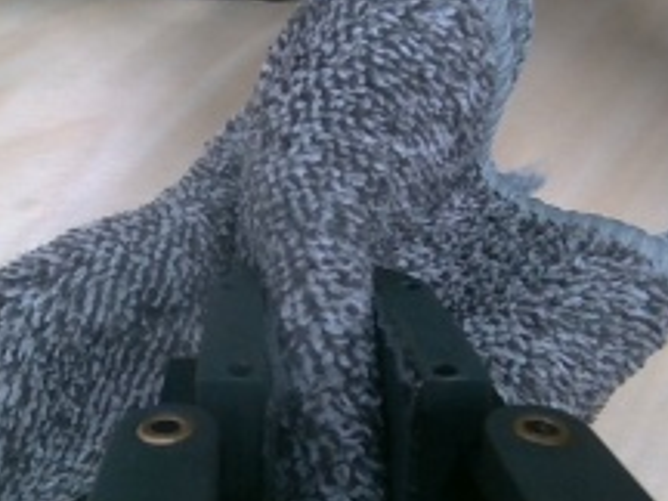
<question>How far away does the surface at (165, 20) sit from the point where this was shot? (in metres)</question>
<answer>Somewhere near 0.172 m.</answer>
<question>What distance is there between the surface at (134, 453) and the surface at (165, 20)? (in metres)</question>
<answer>Just about 0.140 m.</answer>
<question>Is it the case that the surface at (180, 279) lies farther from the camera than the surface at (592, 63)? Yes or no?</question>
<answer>No.</answer>
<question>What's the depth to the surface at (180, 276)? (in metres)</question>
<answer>0.091 m.</answer>
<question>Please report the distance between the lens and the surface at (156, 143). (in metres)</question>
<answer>Roughly 0.156 m from the viewpoint.</answer>
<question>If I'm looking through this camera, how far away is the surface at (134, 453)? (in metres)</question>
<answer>I'd say 0.058 m.</answer>
